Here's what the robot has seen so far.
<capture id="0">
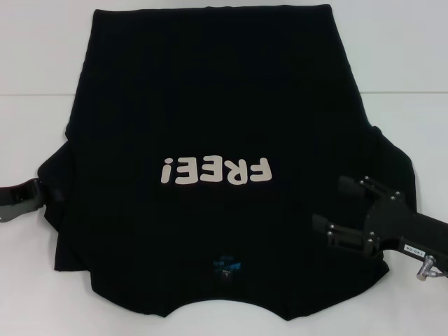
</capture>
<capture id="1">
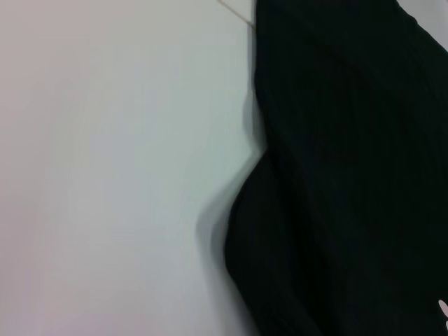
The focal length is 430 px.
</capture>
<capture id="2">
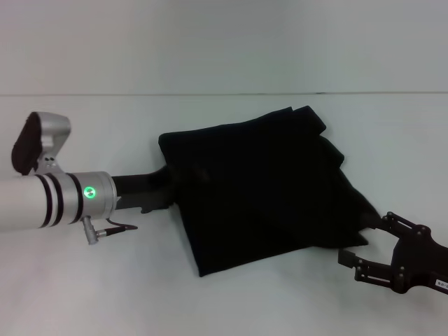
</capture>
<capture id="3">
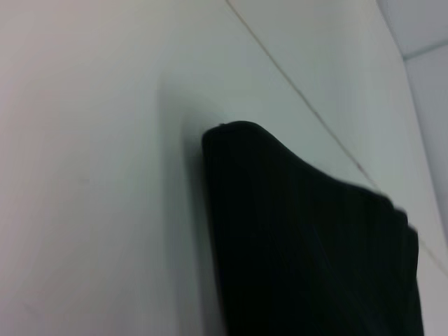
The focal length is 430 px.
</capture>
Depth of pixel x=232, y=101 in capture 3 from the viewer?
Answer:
24.8 centimeters
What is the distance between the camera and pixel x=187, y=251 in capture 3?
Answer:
17.9 centimeters
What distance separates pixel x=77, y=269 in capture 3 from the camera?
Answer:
13.4 centimeters
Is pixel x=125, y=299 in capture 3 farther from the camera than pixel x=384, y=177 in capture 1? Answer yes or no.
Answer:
no
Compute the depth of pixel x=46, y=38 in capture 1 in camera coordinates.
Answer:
19.3 centimeters
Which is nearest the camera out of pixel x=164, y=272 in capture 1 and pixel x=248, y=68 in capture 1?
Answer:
pixel x=164, y=272 in capture 1
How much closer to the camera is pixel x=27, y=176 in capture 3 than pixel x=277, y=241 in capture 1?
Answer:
9.4 centimeters
